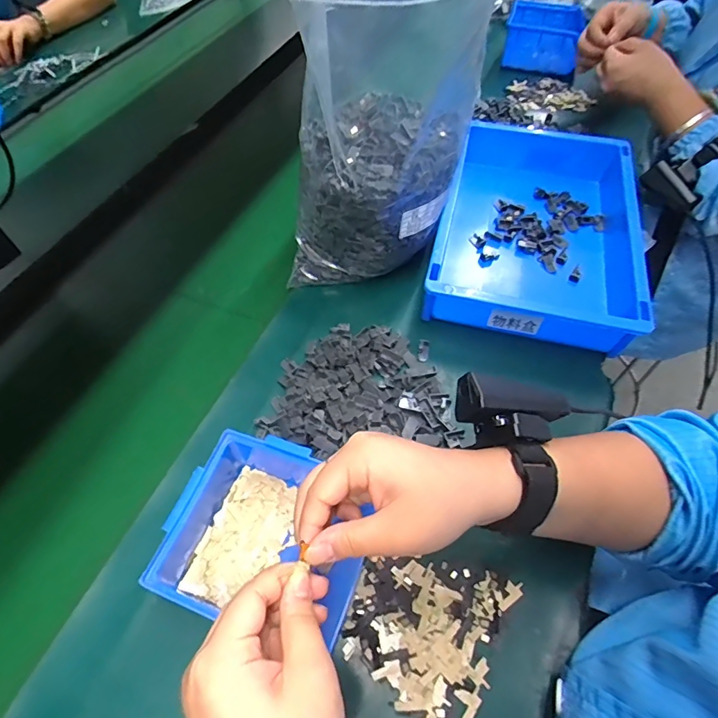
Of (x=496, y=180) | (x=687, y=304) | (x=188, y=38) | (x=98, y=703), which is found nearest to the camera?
(x=98, y=703)

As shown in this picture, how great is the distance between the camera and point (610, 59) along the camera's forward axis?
615 mm

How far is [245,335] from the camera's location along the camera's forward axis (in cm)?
50.6

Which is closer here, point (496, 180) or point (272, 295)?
point (272, 295)

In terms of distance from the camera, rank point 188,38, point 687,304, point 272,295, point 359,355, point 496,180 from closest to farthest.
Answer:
point 359,355 → point 272,295 → point 496,180 → point 687,304 → point 188,38

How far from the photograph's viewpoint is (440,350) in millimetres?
476

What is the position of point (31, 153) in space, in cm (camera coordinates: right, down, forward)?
(-57.7, -36.2, 76.3)

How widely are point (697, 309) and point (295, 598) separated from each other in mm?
819

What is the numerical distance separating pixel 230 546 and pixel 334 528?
144mm

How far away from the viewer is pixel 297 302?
0.526 m

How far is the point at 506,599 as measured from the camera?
35.2 cm

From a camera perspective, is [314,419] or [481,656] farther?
[314,419]

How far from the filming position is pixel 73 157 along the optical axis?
0.793m

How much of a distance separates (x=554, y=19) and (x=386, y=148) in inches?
26.13

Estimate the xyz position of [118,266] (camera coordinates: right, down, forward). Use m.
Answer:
(-0.352, -0.136, 0.641)

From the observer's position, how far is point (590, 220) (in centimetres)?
56.8

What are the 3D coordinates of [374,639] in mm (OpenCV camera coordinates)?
(11, 206, 334)

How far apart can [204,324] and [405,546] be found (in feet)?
1.206

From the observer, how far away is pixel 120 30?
1015 mm

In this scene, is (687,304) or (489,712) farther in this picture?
(687,304)

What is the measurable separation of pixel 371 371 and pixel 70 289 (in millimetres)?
443

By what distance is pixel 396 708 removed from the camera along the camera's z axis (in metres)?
0.316

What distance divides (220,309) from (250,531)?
0.266 meters
